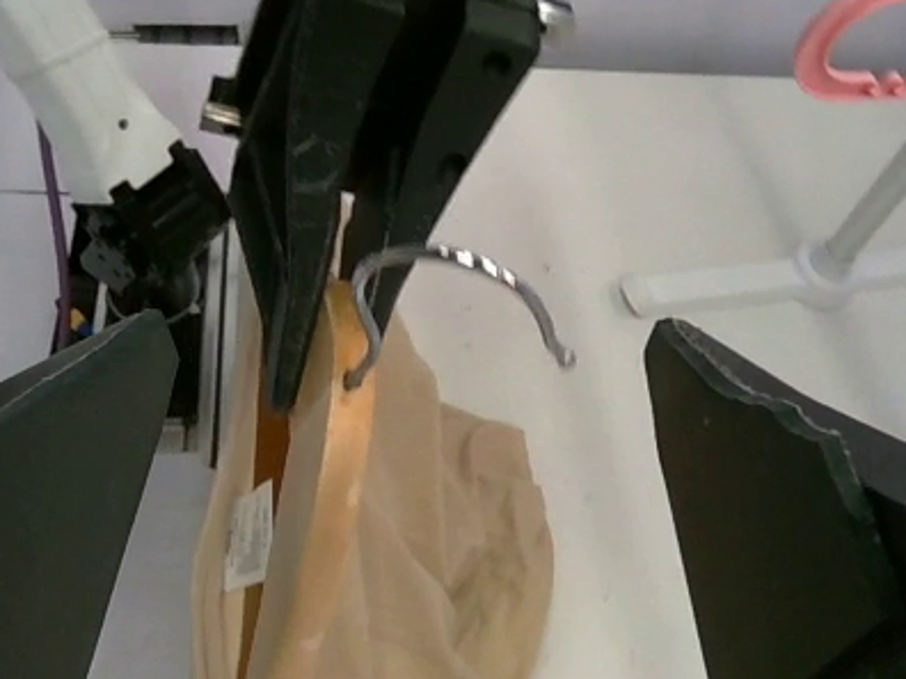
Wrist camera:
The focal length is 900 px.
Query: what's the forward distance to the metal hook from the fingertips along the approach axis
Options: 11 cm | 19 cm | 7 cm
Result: 7 cm
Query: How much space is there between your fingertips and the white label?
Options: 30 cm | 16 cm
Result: 16 cm
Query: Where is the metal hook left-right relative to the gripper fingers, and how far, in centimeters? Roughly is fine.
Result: 1 cm to the left
